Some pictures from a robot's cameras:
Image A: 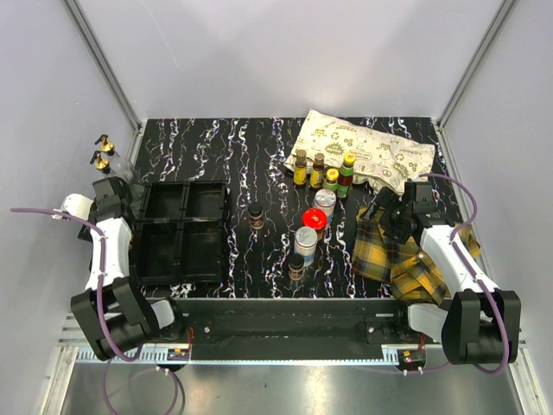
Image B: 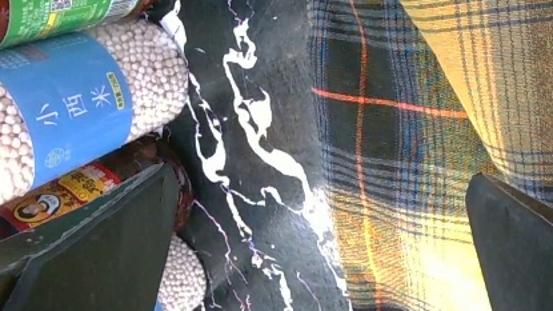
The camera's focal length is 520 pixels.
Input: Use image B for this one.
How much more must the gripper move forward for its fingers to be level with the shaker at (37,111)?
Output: Around 48 mm
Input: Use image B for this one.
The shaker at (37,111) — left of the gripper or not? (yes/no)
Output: Yes
